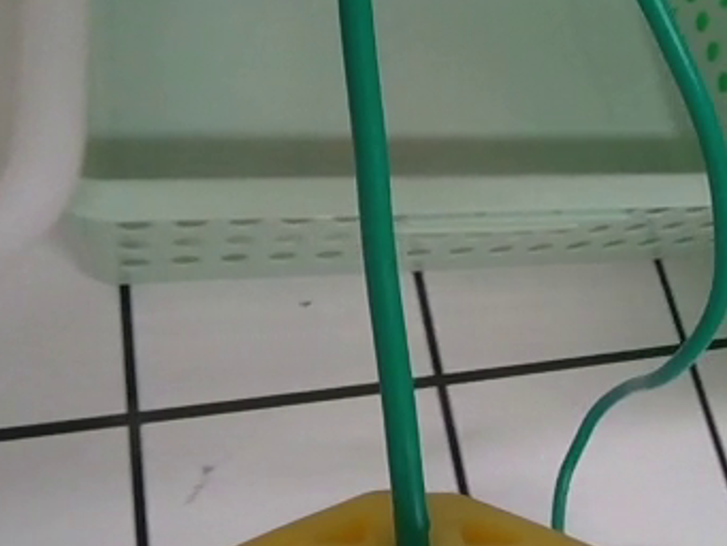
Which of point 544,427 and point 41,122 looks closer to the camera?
point 41,122

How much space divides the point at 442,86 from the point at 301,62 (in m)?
0.057

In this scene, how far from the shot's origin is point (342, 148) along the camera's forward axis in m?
0.311

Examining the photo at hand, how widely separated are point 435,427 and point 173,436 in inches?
3.29

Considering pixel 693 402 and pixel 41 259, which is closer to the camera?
pixel 41 259

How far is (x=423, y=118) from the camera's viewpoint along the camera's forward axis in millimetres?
325

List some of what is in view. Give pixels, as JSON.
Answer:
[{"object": "green wire", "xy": [367, 139]}]

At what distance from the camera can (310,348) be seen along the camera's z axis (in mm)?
281

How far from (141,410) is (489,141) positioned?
16.3 centimetres

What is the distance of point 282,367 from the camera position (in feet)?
0.909

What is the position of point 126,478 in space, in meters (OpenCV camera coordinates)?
(-0.069, 0.060, 0.254)

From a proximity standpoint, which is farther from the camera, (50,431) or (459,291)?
(459,291)

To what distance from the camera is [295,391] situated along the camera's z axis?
275 mm

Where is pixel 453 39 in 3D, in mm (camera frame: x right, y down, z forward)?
(37, -97, 343)

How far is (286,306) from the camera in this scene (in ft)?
0.936

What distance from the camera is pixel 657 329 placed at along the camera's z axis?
0.314 m

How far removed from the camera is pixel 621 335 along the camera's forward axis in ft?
1.016

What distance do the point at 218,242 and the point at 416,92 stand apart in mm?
120
